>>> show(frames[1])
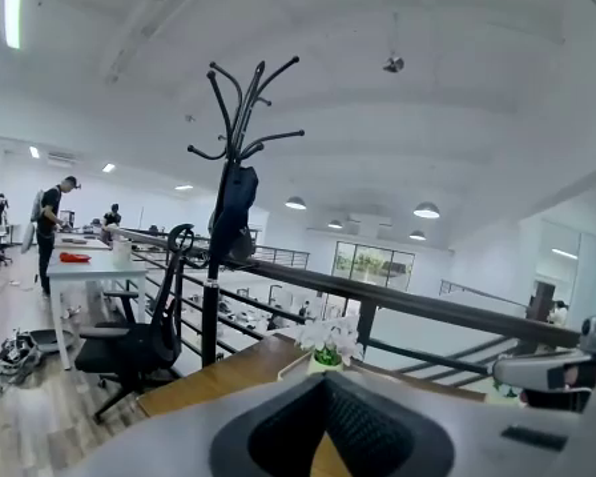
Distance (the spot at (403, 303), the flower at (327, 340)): 15 inches
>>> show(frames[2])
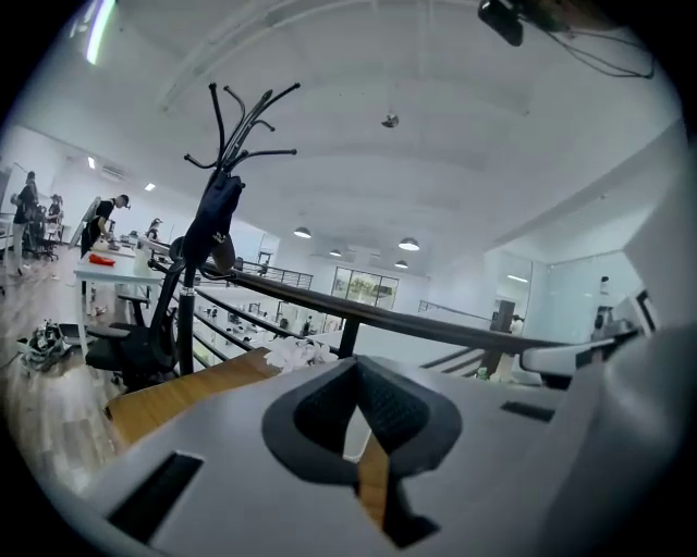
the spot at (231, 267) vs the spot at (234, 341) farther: The spot at (234, 341)
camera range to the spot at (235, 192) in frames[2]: 14 inches
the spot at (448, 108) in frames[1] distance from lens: 92 inches
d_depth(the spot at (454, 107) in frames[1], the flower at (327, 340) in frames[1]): 72 inches
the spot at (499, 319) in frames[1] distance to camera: 19 inches
